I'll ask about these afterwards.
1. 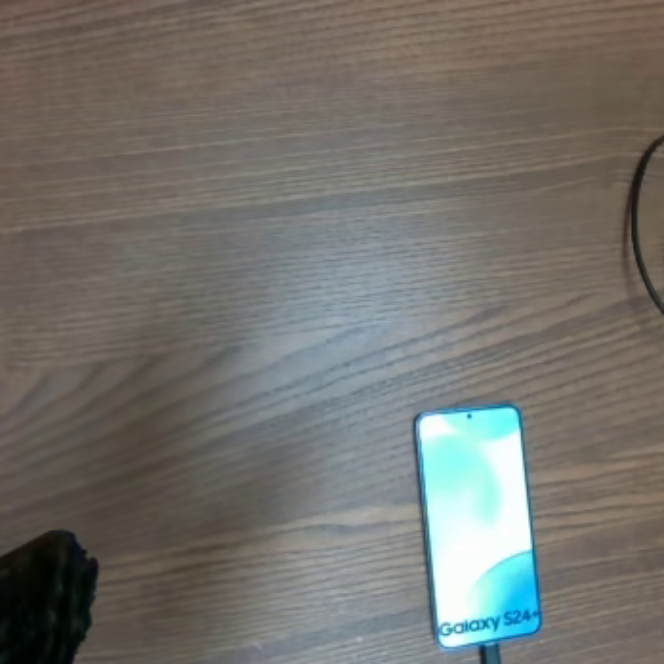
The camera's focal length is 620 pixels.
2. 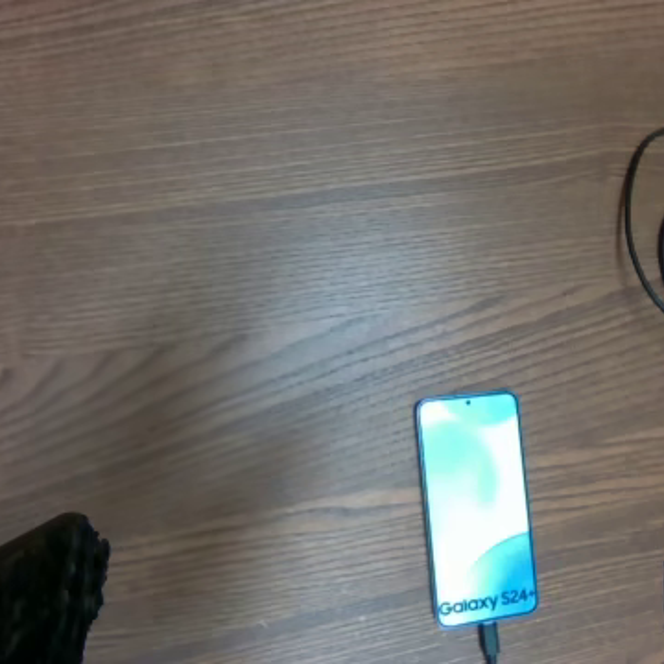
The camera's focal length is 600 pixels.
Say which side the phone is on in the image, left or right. Right
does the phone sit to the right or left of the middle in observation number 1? Right
